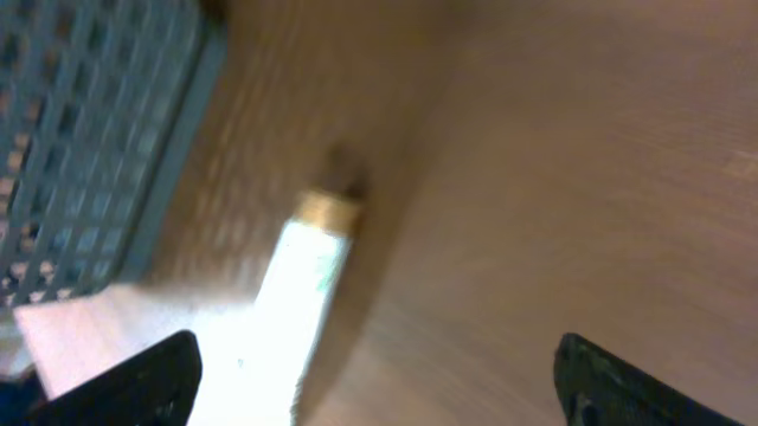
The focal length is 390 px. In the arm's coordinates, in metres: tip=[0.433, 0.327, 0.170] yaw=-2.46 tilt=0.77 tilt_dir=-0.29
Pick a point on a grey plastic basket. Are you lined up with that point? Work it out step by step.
Grey plastic basket: pixel (111, 60)
Spot straight below the gripper: (508, 309)
Offset right in the image ≈ -0.330 m
Offset up in the image ≈ 0.222 m
Image right, in the arm's axes = (cos(yaw), sin(yaw)) = (cos(-2.46), sin(-2.46)) = (-0.777, -0.630)
Image up, in the arm's axes = (-sin(yaw), cos(yaw)) = (0.630, -0.777)
Move = offset right × image right + offset up × image up = -0.330 × (-0.777, -0.630) + 0.222 × (0.630, -0.777) = (0.396, 0.035) m
Goal = tip + move = (0.433, 0.327) + (0.396, 0.035) = (0.829, 0.362) m
Length of the move = √(0.396² + 0.035²) = 0.398 m
Lined up (within 0.02 m)? 0.398 ≥ 0.02, so no
